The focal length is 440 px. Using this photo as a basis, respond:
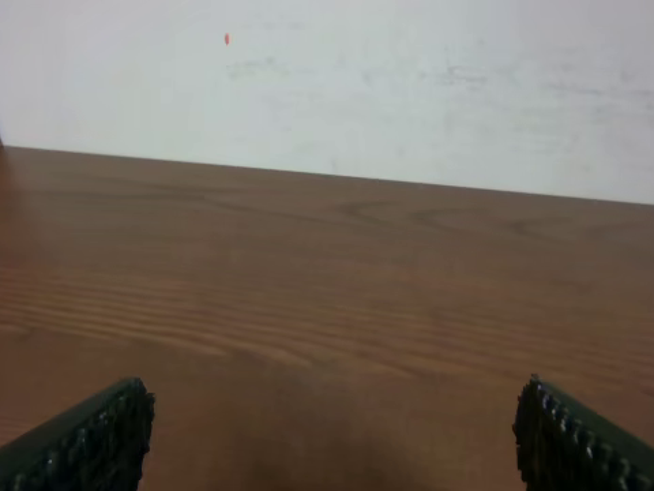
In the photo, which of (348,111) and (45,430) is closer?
(45,430)

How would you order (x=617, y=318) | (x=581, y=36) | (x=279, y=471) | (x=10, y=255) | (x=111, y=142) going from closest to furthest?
(x=279, y=471), (x=617, y=318), (x=10, y=255), (x=581, y=36), (x=111, y=142)

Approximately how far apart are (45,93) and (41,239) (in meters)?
0.280

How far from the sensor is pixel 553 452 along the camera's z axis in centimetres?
7.9

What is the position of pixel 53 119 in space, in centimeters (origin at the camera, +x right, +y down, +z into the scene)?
(-38.7, -17.9, 63.3)

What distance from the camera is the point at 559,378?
1.042ft

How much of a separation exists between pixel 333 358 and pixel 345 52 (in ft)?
1.258

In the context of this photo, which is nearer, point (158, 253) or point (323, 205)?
point (158, 253)

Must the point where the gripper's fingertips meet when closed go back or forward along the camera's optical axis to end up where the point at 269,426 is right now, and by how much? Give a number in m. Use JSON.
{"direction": "forward", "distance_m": 0.182}

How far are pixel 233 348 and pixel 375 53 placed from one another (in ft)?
1.288

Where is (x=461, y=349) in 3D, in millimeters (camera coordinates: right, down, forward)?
(104, 81, 340)

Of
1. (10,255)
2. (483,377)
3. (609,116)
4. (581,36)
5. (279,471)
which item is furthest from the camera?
(609,116)

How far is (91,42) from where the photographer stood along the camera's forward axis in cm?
57.4

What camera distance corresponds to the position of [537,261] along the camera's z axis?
0.453 meters

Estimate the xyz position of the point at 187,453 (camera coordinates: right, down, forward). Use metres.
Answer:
(-0.082, 0.122, 0.260)

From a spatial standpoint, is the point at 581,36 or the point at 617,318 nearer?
the point at 617,318

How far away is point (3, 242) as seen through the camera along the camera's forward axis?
1.460 feet

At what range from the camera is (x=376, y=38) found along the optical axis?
20.78 inches

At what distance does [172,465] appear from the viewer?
0.830 ft

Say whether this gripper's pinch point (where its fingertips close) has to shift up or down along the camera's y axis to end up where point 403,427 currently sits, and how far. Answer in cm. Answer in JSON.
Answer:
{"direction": "down", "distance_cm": 8.2}

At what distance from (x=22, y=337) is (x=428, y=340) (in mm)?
308

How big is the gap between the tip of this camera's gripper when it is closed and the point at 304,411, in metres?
0.207

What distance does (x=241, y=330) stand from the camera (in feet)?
1.146

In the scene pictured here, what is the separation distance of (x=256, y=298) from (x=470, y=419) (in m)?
0.196

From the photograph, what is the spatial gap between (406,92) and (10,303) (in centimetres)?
47.2

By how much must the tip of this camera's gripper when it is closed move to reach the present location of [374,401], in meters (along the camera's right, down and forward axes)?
(0.030, 0.071, 0.200)

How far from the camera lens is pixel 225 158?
0.629 m
